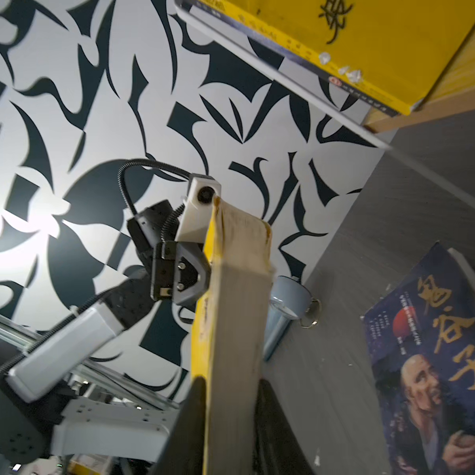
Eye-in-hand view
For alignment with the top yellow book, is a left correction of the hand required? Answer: No
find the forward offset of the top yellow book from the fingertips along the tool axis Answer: 9.7 cm
